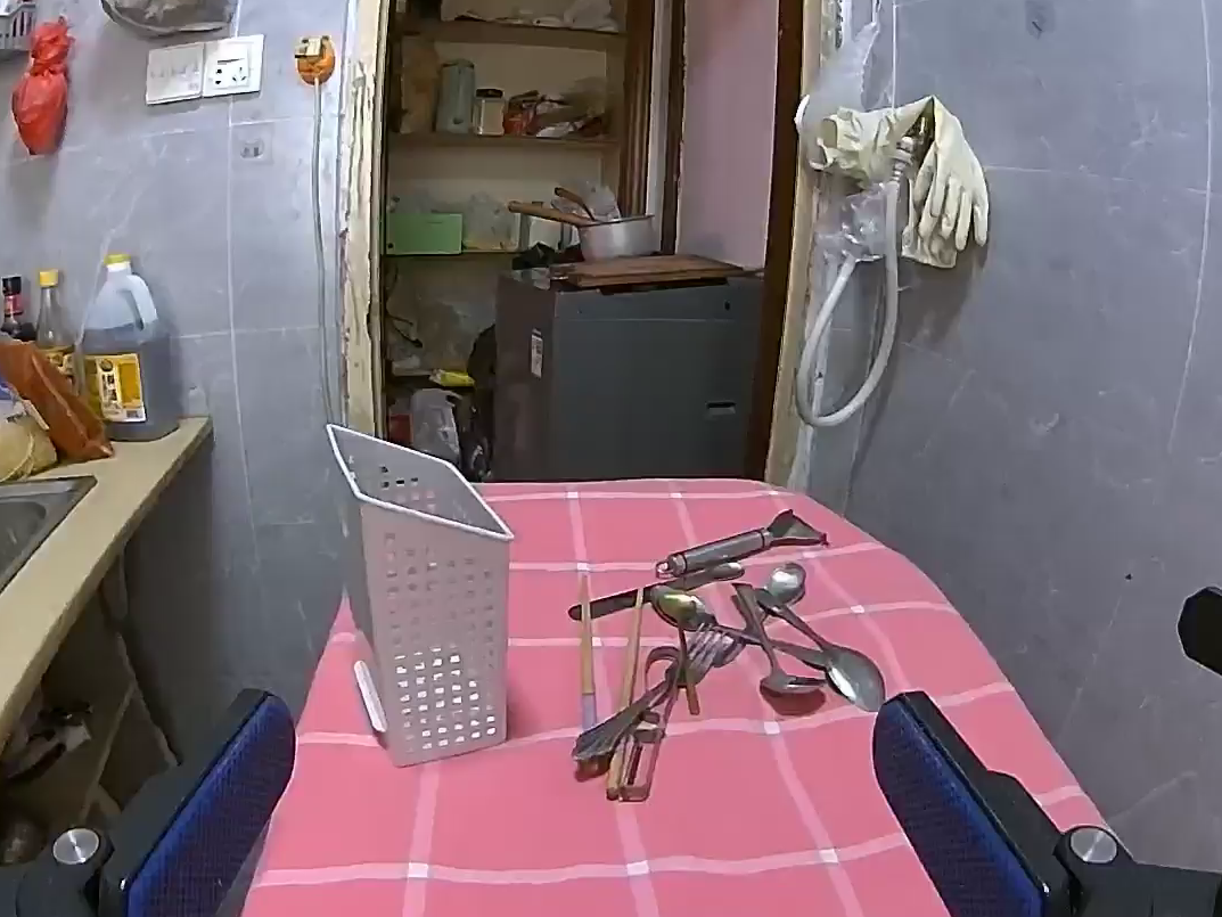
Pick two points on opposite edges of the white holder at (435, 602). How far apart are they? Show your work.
Physical size ≈ 18.0 cm
Edge pixels: (415, 452), (456, 755)
Size in the image = √((456 - 415)² + (755 - 452)²) = 306 px
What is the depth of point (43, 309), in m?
0.757
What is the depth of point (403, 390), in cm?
197.7
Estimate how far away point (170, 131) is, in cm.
73.6
